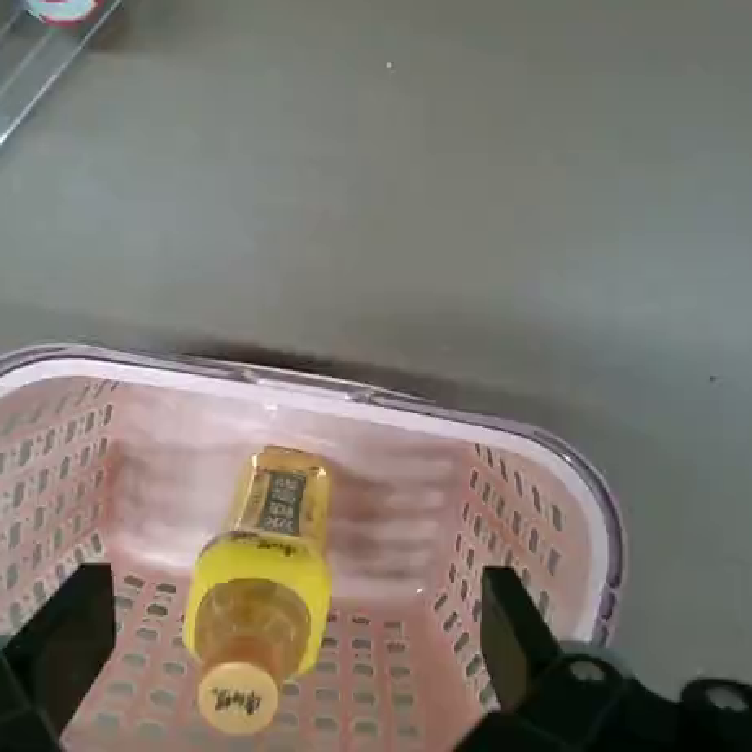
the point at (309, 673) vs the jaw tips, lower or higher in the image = lower
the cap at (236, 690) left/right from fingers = 2.7 cm to the left
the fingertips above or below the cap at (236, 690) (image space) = above
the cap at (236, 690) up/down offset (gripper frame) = 6.9 cm down
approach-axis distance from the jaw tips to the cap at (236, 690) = 5.5 cm
